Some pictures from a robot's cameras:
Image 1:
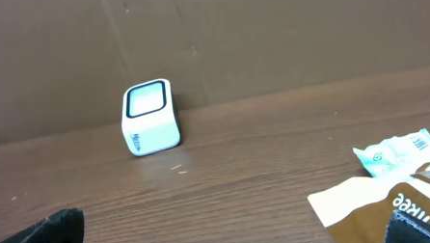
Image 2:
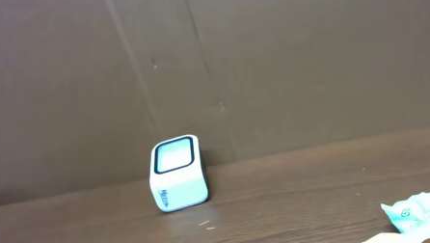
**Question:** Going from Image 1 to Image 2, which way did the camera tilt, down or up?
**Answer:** up

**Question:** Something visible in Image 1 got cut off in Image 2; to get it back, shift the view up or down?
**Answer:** down

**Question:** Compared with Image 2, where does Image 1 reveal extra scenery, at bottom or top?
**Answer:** bottom

